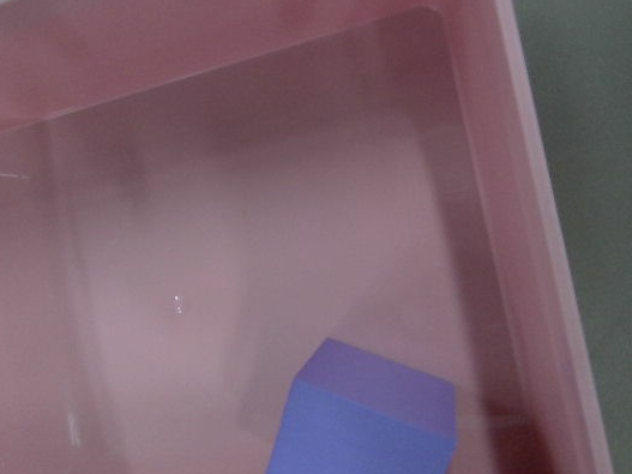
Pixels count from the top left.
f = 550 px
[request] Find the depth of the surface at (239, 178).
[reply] Looks like 270 mm.
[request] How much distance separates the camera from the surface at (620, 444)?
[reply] The surface at (620, 444) sits about 241 mm away.
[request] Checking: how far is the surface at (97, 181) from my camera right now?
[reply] The surface at (97, 181) sits about 288 mm away.
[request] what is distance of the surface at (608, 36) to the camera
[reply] 233 mm or so.
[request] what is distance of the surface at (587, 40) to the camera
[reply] The surface at (587, 40) sits about 234 mm away.
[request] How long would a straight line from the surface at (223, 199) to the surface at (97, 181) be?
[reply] My estimate is 72 mm.
